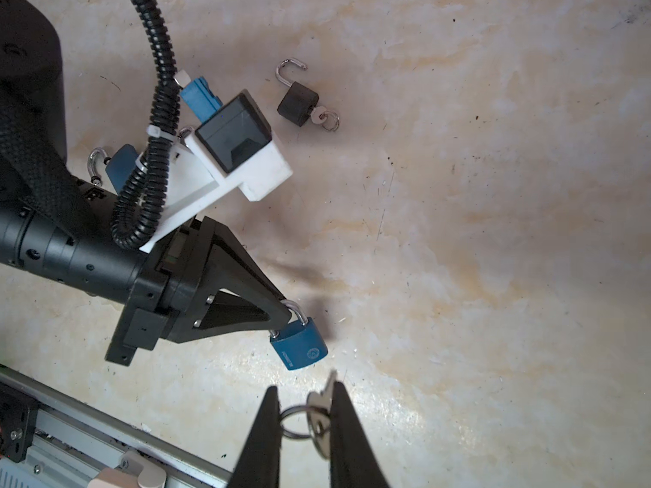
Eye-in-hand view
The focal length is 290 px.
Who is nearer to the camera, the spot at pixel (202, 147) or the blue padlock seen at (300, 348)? The spot at pixel (202, 147), I think.
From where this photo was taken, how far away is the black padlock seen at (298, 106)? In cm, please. Close to 26.7 centimeters.
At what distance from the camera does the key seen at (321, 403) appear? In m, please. Depth: 0.089 meters.
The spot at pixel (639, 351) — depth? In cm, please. I'd say 20.8 centimeters.
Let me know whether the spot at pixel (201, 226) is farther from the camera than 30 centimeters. no
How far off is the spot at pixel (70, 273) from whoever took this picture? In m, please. 0.141 meters or so.
